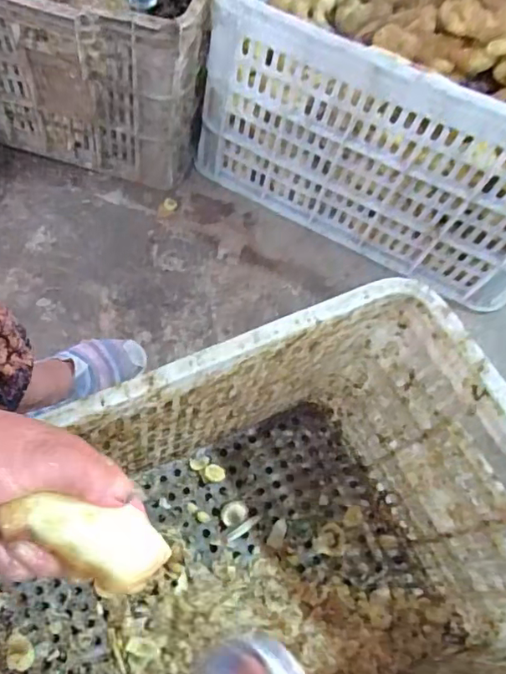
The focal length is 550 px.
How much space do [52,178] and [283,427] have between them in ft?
1.74

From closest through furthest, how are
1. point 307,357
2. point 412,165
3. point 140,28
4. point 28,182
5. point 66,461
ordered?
point 66,461
point 307,357
point 140,28
point 412,165
point 28,182

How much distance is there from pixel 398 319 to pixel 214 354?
0.620ft

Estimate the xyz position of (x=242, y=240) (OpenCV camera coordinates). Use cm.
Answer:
(-3.3, -13.9, 89.0)

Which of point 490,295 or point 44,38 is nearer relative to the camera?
point 44,38

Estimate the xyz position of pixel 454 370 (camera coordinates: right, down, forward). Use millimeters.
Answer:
(161, 35, 533)

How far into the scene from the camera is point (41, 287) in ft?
2.56

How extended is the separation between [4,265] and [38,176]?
0.550 ft

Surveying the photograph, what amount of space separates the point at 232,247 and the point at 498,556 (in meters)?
0.54

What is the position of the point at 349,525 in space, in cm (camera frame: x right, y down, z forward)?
(10.7, 23.7, 70.1)

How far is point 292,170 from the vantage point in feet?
2.77

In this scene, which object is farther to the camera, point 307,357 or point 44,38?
point 44,38

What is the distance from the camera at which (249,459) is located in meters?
0.72

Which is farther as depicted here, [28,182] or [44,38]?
[28,182]

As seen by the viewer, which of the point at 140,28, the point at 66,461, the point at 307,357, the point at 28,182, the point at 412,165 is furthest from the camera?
the point at 28,182

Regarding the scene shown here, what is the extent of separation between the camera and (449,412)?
1.833 ft

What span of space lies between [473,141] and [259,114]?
26.0cm

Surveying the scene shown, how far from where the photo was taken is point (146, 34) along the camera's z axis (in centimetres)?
67.4

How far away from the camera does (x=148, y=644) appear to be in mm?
579

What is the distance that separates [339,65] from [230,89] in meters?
0.16

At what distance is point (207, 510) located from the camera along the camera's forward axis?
67.4 cm

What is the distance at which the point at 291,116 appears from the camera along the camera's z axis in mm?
781

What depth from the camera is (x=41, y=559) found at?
0.26m
